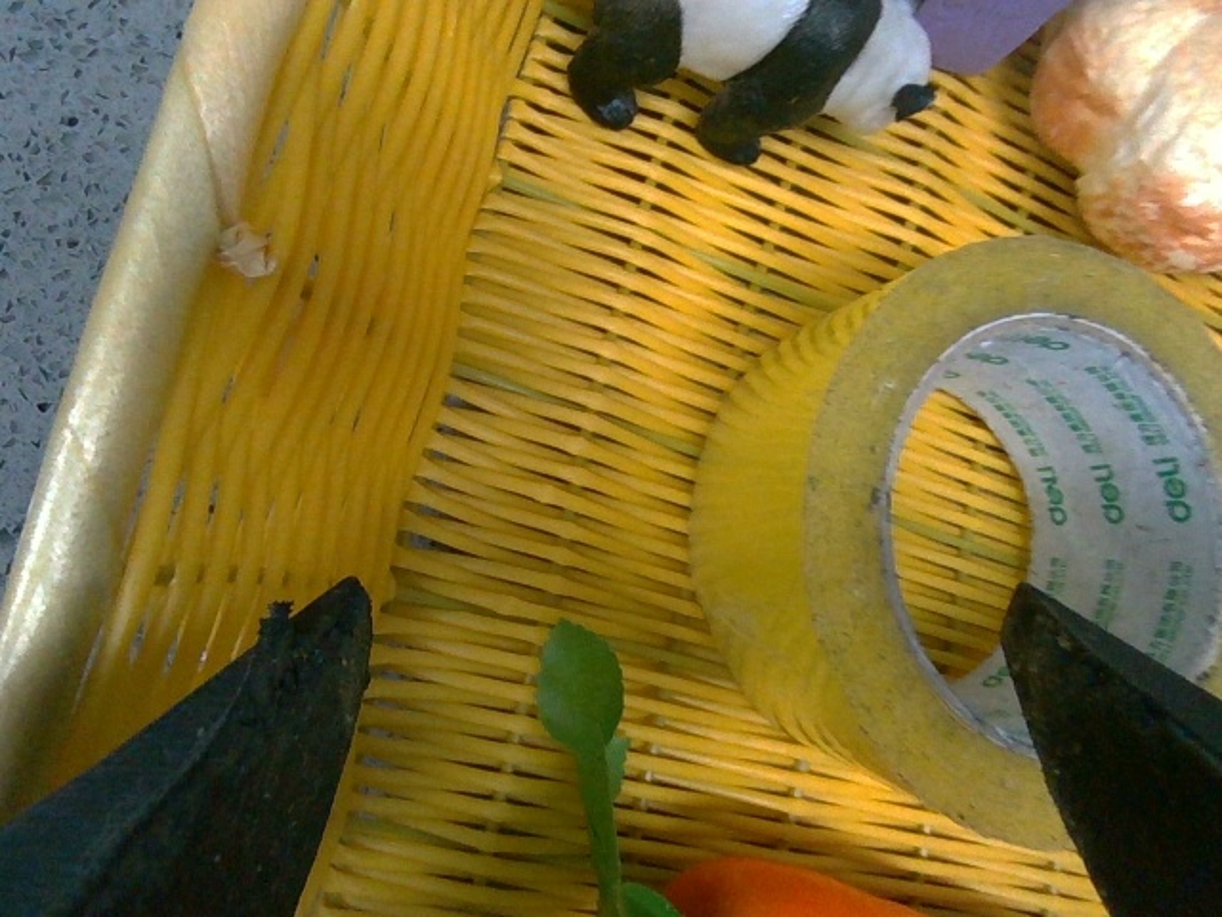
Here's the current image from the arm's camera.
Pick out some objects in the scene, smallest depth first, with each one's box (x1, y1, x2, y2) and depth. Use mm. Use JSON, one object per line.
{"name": "yellow wicker basket", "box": [0, 0, 1104, 917], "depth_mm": 126}
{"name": "panda figurine", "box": [569, 0, 934, 164], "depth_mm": 149}
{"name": "clear tape roll", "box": [691, 237, 1222, 848], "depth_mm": 172}

